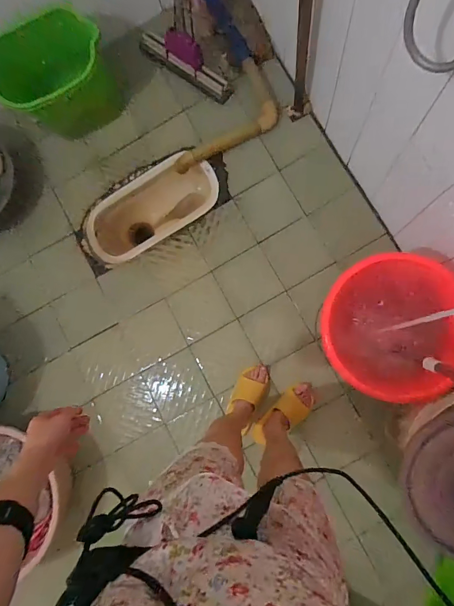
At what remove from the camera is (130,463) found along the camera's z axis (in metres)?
1.292

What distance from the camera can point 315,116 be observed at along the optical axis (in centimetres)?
123.1

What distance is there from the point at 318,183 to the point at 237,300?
50.2 centimetres

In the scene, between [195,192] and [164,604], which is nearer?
[164,604]

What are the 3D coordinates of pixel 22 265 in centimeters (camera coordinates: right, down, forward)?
(-79.4, -15.1, 144.6)

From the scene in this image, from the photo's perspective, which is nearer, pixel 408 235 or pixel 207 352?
pixel 408 235

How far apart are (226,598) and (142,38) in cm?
161.9

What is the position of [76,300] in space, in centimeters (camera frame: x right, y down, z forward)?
(-56.1, -1.2, 138.1)

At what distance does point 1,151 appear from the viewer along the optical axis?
1351 millimetres

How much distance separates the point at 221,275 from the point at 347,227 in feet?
1.531

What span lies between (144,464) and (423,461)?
930 millimetres

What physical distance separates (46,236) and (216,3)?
3.497 ft

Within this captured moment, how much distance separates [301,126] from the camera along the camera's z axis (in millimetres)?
1255

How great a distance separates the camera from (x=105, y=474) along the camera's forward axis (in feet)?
4.149

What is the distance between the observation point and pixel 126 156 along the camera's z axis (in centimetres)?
137.3

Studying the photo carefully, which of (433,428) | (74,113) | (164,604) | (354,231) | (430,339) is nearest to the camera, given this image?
(164,604)

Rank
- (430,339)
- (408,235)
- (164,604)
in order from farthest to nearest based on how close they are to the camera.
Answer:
(408,235) > (430,339) > (164,604)

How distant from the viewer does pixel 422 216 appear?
0.934 meters

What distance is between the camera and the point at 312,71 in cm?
108.7

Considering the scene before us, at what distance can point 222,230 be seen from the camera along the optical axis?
1.302 metres

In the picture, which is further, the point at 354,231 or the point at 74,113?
the point at 74,113

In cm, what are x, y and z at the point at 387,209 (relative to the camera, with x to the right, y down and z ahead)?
(51.4, -30.0, 109.9)

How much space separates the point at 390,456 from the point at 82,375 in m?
1.062
